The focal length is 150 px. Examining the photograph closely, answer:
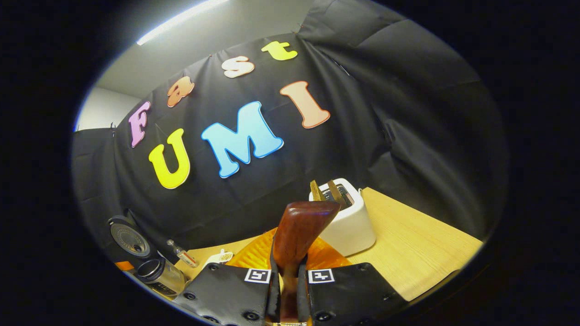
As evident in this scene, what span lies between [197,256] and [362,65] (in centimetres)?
148.8

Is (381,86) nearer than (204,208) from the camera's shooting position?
Yes

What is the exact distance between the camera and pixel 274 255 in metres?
0.078

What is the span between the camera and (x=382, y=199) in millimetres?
463

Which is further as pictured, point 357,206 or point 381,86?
point 381,86

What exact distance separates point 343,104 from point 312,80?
24.2 centimetres

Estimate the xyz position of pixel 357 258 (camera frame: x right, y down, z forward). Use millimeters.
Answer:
(169, 268, 259)

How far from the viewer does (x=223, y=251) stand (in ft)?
1.703

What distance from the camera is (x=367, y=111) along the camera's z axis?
2.173 ft

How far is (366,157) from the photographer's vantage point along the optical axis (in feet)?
2.291

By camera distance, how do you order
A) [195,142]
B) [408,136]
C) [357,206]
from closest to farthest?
1. [357,206]
2. [408,136]
3. [195,142]

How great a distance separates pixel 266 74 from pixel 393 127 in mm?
764

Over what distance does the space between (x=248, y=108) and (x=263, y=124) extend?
13.4 centimetres

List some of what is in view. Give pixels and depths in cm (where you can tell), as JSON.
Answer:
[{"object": "cooker", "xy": [153, 271]}, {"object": "white toaster", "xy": [350, 228], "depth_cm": 25.7}, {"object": "wooden table", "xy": [421, 246]}, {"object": "wooden spoon", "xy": [298, 230], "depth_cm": 6.9}]

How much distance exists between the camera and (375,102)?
624 mm

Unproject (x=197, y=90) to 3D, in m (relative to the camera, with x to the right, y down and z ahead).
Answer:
(-0.555, -0.501, 0.642)

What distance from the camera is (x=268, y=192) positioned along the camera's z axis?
0.672m

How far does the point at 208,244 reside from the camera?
0.650 meters
